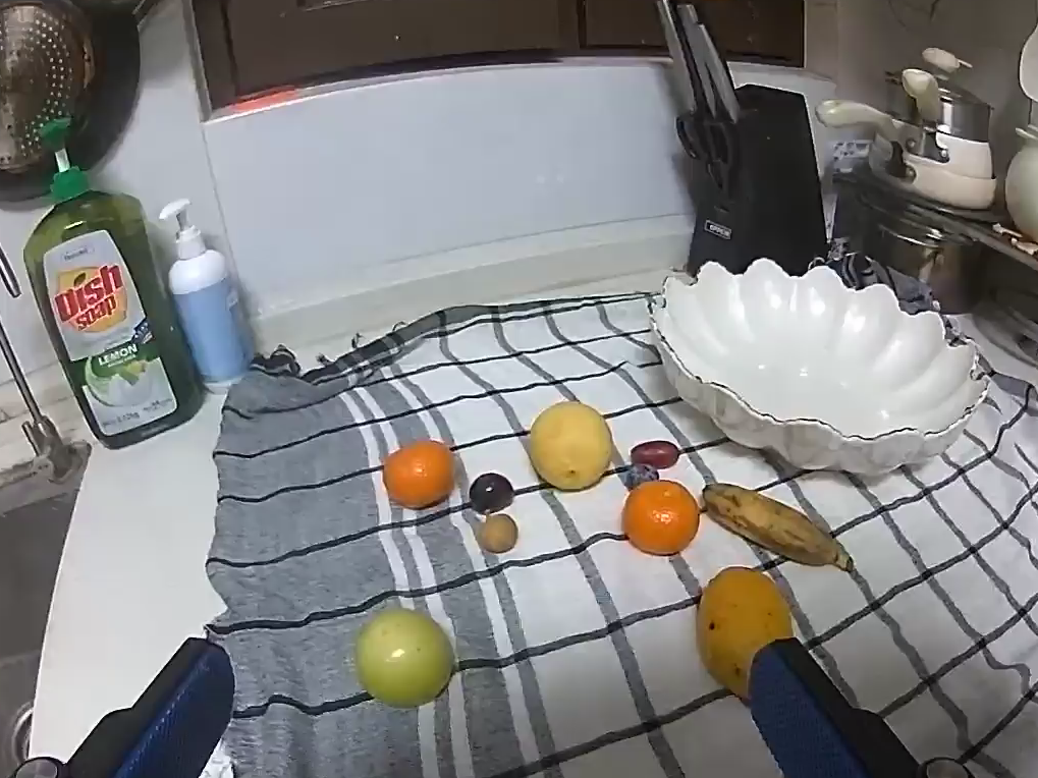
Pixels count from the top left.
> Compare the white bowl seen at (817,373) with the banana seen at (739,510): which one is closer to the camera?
The banana.
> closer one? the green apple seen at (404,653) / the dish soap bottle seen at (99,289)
The green apple.
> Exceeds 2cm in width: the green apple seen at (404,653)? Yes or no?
Yes.
